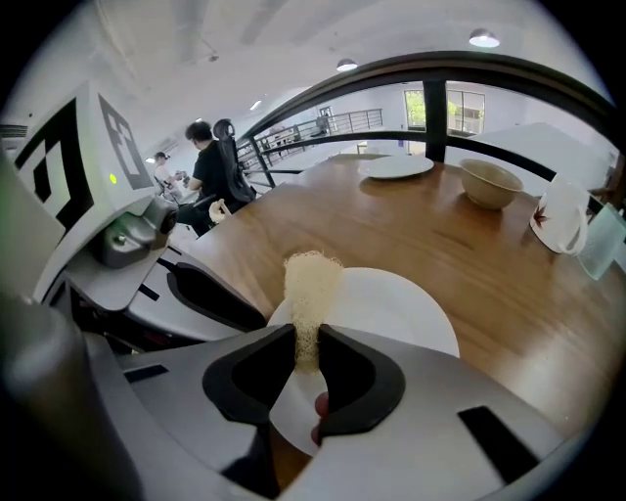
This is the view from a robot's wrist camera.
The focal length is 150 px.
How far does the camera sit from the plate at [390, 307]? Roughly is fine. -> 11cm
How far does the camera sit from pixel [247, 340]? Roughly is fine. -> 7cm
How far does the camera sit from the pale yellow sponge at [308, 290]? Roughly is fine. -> 11cm
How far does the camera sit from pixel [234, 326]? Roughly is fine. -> 8cm
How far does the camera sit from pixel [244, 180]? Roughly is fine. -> 122cm
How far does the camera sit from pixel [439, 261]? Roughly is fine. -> 13cm
